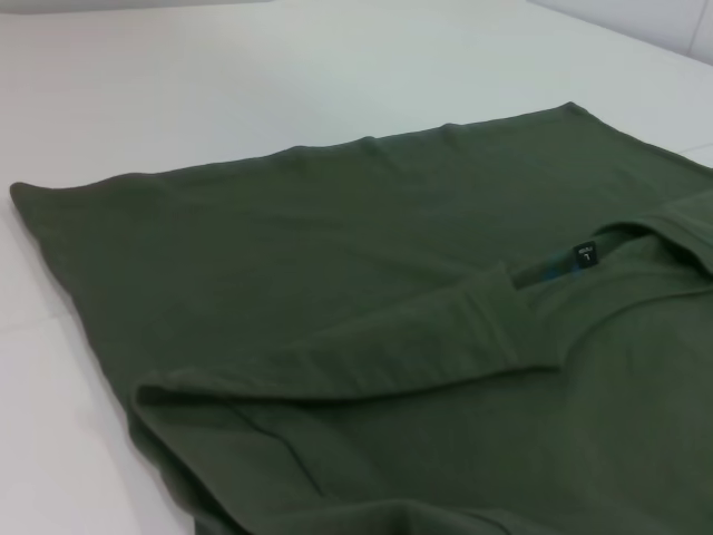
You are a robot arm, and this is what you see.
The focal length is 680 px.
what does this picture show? a dark green shirt with a small black neck label lies partly folded on a white surface.
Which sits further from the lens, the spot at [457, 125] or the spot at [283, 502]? The spot at [457, 125].
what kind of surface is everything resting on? it's a plain, smooth white surface.
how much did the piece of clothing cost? can't tell from the photo
